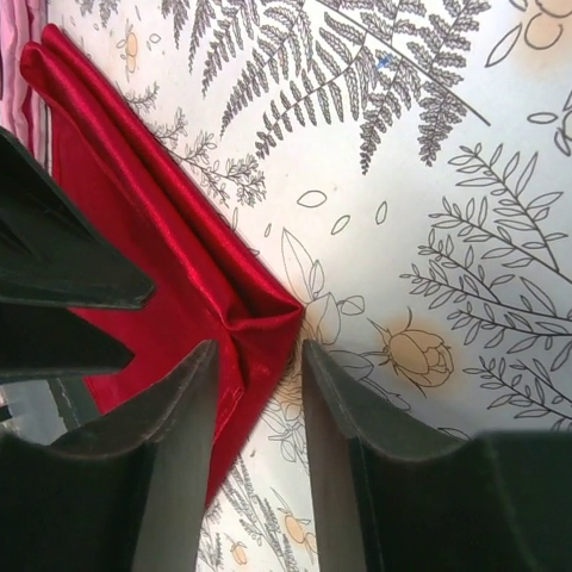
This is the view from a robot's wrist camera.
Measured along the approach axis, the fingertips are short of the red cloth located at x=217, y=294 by 1.3 in.
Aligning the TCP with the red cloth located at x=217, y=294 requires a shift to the left.
